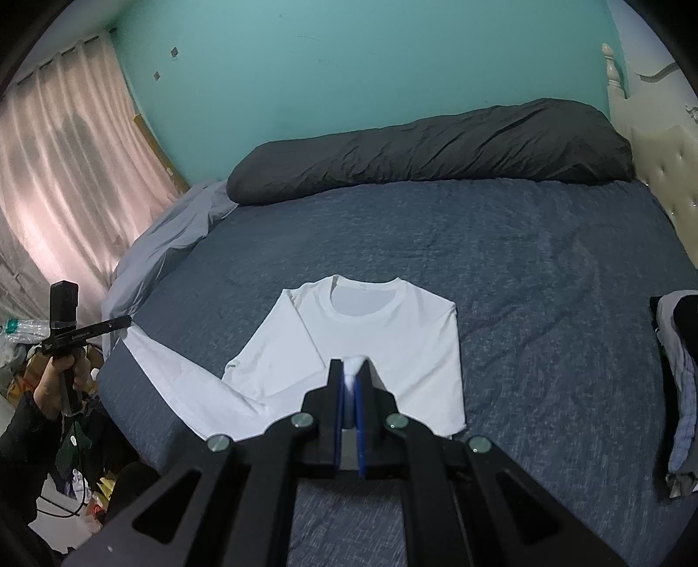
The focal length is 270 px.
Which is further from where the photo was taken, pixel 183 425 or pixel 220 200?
pixel 220 200

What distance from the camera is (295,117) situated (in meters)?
1.079

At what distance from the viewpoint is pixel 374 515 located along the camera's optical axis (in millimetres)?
271

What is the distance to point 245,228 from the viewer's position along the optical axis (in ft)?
3.483

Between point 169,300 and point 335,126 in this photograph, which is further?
point 335,126

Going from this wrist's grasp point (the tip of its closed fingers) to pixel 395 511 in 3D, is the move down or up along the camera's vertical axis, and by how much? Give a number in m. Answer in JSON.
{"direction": "down", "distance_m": 0.251}

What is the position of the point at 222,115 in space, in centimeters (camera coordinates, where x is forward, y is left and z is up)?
(116.2, 72.7, 105.3)

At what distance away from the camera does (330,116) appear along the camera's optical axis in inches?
40.31

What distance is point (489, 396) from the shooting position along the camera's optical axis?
0.342 metres

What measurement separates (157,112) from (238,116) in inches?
32.65

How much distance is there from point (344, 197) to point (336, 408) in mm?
936

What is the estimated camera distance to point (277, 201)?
1110 millimetres

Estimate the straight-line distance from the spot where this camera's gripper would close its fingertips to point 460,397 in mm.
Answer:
302

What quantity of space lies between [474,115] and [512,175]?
28.1 cm

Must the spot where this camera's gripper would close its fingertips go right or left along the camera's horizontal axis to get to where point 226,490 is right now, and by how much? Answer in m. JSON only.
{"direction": "left", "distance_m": 0.033}

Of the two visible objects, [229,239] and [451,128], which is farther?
[229,239]

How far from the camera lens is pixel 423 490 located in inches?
1.92

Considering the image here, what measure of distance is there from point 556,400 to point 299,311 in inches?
21.01

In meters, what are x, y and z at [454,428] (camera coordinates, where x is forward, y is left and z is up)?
(0.327, -0.152, -0.188)

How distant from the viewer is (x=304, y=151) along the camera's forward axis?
1.019 metres

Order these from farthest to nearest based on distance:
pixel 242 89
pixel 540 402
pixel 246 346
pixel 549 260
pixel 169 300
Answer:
1. pixel 242 89
2. pixel 169 300
3. pixel 246 346
4. pixel 549 260
5. pixel 540 402

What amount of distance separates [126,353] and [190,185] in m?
1.512

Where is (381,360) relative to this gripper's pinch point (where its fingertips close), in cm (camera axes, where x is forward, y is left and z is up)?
(31.8, -5.7, -7.2)

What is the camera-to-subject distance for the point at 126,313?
0.857 meters

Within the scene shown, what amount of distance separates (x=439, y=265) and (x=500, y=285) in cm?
14.9

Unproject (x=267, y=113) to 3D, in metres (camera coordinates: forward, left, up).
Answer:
(1.096, 0.416, 0.950)

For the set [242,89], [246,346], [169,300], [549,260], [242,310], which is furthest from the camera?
[242,89]
